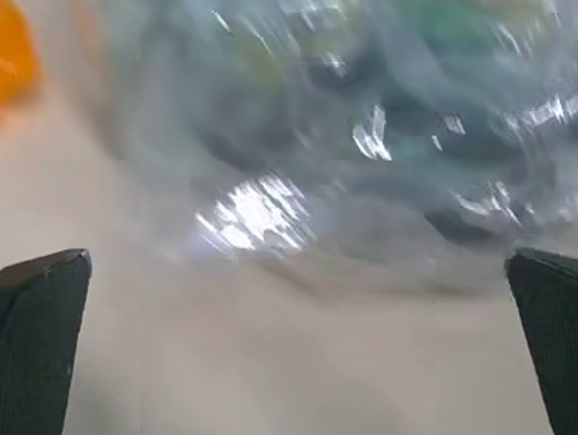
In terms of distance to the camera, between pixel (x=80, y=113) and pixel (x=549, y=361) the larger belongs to pixel (x=80, y=113).
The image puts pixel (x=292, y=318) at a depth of 18.6 centimeters.
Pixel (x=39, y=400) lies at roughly 7.4 centimeters from the camera.
